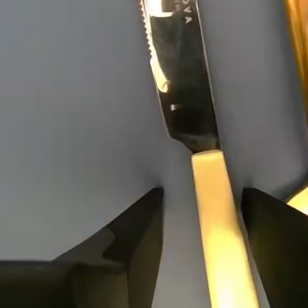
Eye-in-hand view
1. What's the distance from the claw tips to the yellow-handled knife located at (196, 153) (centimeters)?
1.7
